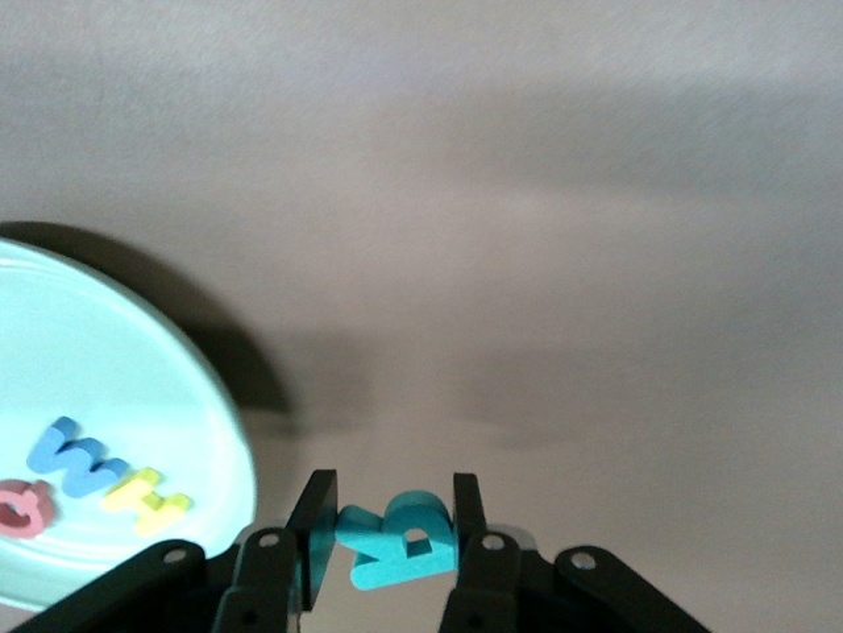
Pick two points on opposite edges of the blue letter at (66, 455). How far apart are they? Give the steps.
True size ≈ 3.7 cm
Edge pixels: (40, 435), (106, 487)
Size in the image = √((106 − 40)² + (487 − 435)²) = 84 px
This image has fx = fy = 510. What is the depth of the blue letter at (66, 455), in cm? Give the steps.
Distance = focal length × true size ÷ size in the image = 510 × 3.7 ÷ 84 = 22.5 cm
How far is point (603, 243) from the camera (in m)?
0.197
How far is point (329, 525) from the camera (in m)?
0.150
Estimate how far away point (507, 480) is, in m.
0.247
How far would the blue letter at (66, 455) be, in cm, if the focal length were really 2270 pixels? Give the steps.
Distance = focal length × true size ÷ size in the image = 2270 × 3.7 ÷ 84 = 100.0 cm
